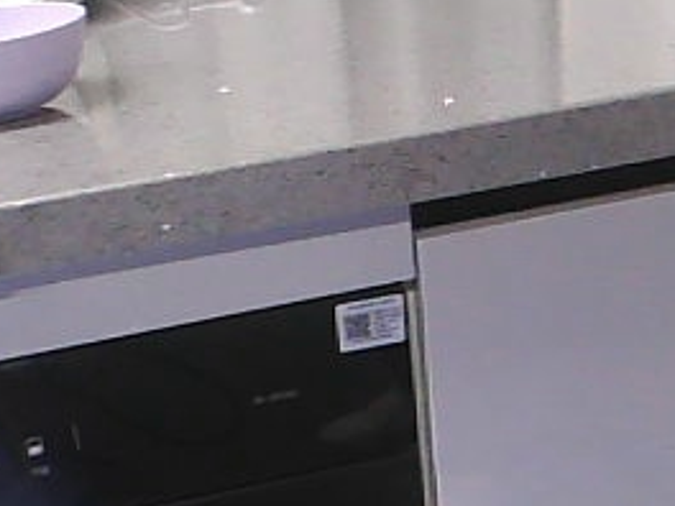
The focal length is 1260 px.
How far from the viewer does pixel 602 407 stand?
2.554 feet

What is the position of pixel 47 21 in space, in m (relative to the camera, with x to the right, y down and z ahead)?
(-0.196, -0.156, 0.852)

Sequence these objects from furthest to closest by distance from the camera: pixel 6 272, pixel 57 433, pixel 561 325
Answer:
pixel 561 325 → pixel 57 433 → pixel 6 272

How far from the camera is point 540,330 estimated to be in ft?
2.465

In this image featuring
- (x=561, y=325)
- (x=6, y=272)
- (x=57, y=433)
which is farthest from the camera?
(x=561, y=325)

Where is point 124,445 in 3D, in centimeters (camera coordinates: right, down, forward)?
(-12.2, 11.1, 71.6)

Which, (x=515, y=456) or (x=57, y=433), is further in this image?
(x=515, y=456)

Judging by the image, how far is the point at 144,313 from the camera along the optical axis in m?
0.690

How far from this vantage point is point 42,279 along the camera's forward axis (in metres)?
0.667

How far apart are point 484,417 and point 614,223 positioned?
13.8cm

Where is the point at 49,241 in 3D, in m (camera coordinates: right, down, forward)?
(-0.150, -0.006, 0.653)

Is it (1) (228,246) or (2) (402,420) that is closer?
(1) (228,246)

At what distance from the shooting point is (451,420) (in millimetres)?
757

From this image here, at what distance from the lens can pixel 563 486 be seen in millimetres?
792

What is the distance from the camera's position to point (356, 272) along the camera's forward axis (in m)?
0.713

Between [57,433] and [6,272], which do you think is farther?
[57,433]

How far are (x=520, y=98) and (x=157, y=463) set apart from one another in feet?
0.967

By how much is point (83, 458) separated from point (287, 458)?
0.120 meters

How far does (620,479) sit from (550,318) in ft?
0.415

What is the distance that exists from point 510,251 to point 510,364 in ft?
0.235

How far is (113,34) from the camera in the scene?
3.414ft

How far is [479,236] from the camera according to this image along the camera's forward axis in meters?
0.722

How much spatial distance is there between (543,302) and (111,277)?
0.253 metres
